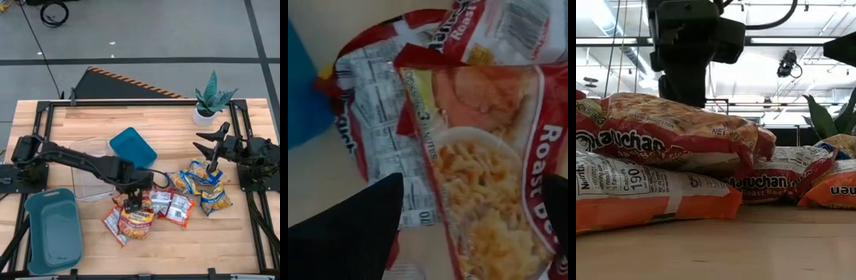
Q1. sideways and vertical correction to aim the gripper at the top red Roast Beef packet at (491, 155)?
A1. Just 6 millimeters to the right and 13 millimeters up.

